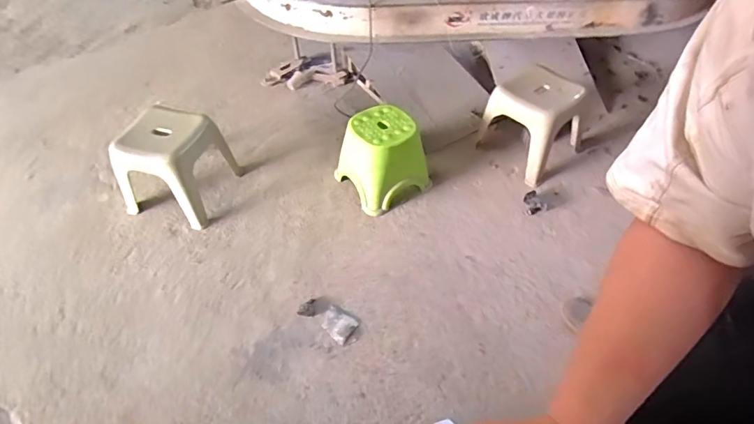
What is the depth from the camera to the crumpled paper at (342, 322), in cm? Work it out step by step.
Edge pixels: (324, 312), (352, 333)
Physical span across the line of sight ≈ 10.9 cm
Span in the image = √((352 - 324)² + (333 - 312)²) = 35 px
Focal length ≈ 460 px
Depth = focal length · physical span / span in the image = 460 · 10.9 / 35 = 143.3 cm
